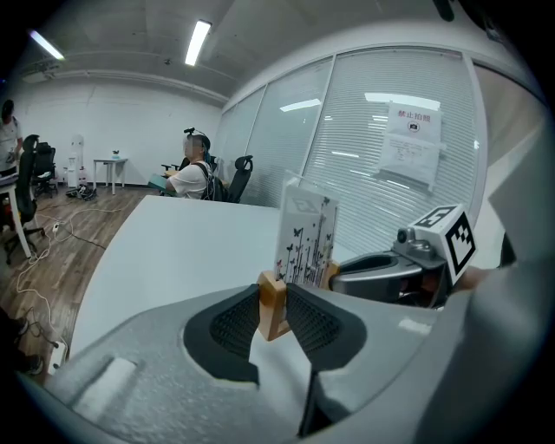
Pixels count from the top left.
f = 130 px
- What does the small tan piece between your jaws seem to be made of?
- Wood, by the look of it.
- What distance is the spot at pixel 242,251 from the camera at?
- 43.7 cm
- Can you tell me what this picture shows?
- It shows a gripper's dark jaws at a wooden piece beside an upright patterned item on a white table, in a room with people in the background.
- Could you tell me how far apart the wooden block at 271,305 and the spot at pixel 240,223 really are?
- 57.7 cm
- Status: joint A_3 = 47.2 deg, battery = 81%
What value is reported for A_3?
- A_3 is reported as 47.2 deg.
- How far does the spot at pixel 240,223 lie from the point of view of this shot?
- 65.1 cm
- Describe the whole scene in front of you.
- I see a large white table in an office-like room with a wood-look floor, white walls and ceiling lights. My gripper is in the foreground by a small wooden piece and a pale item with a dark plant-like pattern, and another gripper with a black-and-white marker is on the right. A person in a white top sits beyond the table, another person is at the far left, and glass panels with blinds run along the right side.
